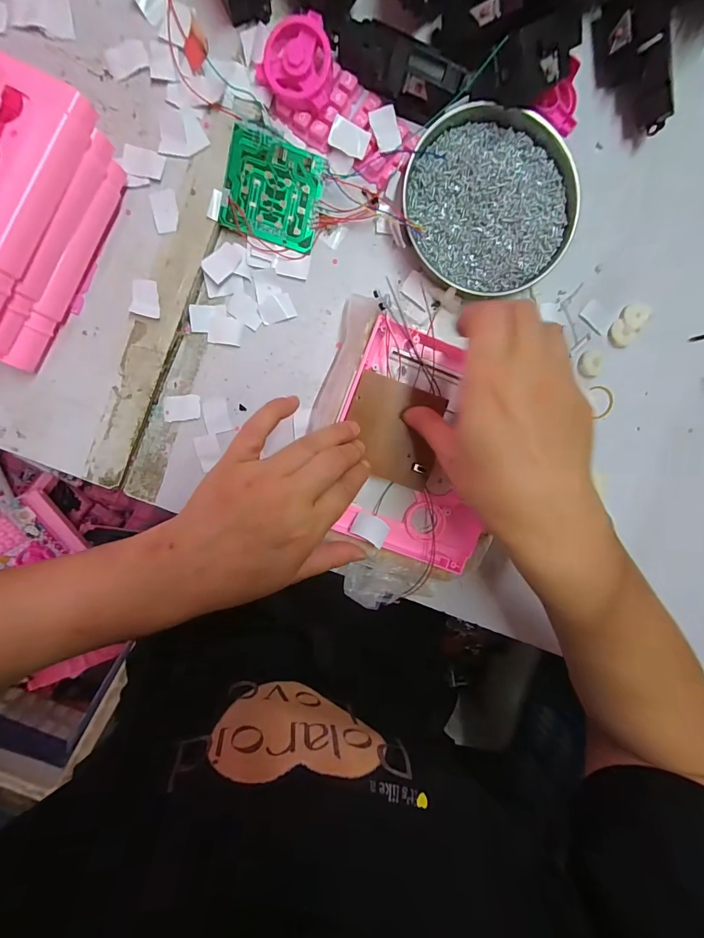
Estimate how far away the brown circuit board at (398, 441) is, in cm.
28.9
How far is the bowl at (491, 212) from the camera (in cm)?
30.6
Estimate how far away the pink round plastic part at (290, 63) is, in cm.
27.8
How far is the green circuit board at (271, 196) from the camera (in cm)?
29.3
